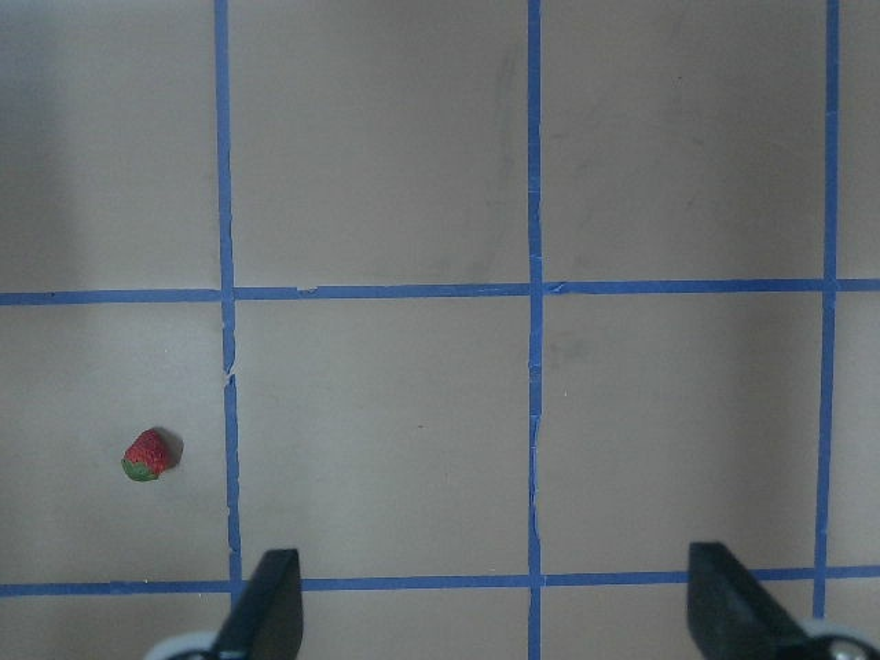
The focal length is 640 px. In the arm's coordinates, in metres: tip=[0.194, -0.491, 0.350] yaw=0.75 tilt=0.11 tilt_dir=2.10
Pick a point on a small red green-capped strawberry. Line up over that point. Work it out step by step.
Small red green-capped strawberry: pixel (147, 457)
Spot straight below the gripper: (452, 405)
Error right in the picture ≈ -0.234 m
Error up in the picture ≈ -0.032 m
Picture right, in the arm's axes = (cos(yaw), sin(yaw)) = (cos(0.75), sin(0.75)) = (0.732, 0.682)
Picture up, in the arm's axes = (-sin(yaw), cos(yaw)) = (-0.682, 0.732)
Move = error right · picture right + error up · picture up = -0.234 · (0.732, 0.682) + (-0.032) · (-0.682, 0.732) = (-0.149, -0.183) m
Target = tip + move = (0.194, -0.491) + (-0.149, -0.183) = (0.045, -0.674) m
Distance to move = √((-0.149)² + (-0.183)²) = 0.236 m
Lined up already (within 0.02 m)? 0.236 ≥ 0.02, so no
